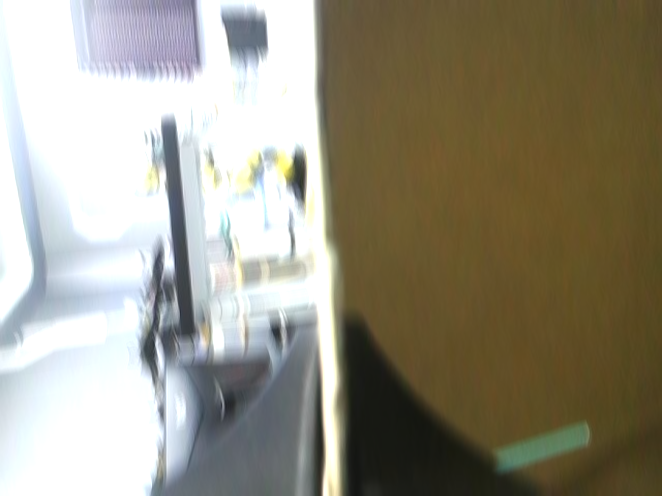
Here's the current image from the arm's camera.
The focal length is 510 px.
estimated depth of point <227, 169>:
12.3 feet.
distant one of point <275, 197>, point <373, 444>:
Point <275, 197>.
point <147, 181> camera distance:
11.6 feet.
